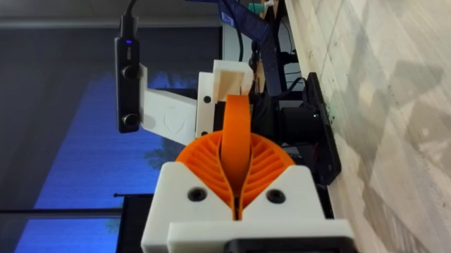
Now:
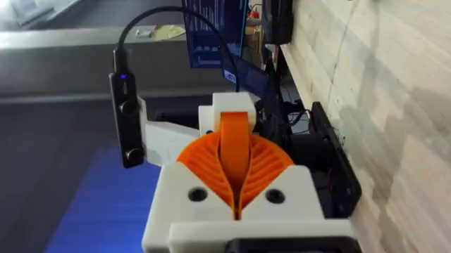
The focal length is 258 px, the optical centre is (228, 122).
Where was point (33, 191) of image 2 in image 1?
[32, 122]
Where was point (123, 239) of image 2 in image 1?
[124, 168]
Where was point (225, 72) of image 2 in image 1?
[223, 14]
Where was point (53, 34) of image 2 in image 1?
out of view
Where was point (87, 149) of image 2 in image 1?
[80, 82]
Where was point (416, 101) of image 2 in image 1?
[400, 112]
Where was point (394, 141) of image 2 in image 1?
[376, 139]
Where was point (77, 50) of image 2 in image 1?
out of view
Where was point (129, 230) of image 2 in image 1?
[128, 160]
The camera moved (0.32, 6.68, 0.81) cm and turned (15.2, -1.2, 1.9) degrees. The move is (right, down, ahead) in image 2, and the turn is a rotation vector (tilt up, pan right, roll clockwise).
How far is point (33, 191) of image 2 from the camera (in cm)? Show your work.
In image 1: (32, 122)
Lens distortion: small
Without the rotation = (32, 122) rotated by (-15.2, 1.2, -1.9) degrees = (34, 198)
Parallax in y = 198 - 191 = 7 px, too small to triangulate
Depth by eye ≈ 253.5 cm
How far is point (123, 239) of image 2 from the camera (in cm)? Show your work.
In image 1: (124, 168)
Lens distortion: small
Without the rotation = (124, 168) rotated by (-15.2, 1.2, -1.9) degrees = (124, 247)
Parallax in y = 247 - 239 = 8 px, too small to triangulate
Depth by eye ≈ 219.9 cm
